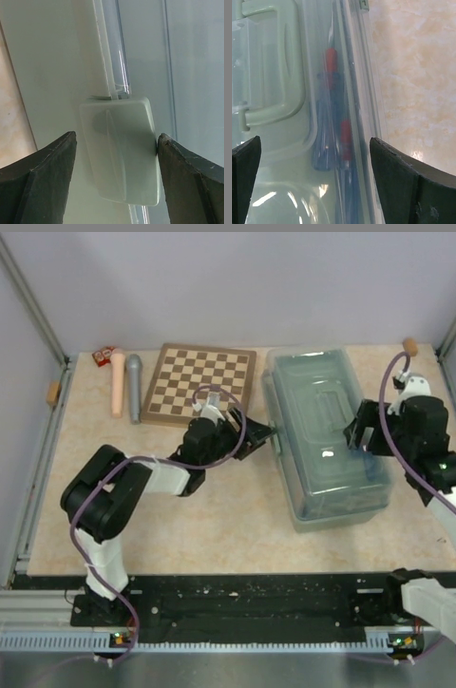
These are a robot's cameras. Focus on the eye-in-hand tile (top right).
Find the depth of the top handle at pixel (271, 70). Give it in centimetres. About 16.2 cm.
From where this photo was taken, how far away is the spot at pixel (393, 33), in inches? Looks like 14.7 in.
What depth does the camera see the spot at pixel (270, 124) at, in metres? Its depth is about 0.157 m.
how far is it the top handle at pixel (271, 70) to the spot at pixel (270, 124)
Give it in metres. I get 0.045 m.
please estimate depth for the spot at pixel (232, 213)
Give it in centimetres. I'd say 9.4 cm.
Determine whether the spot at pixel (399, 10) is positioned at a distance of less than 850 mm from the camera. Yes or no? yes
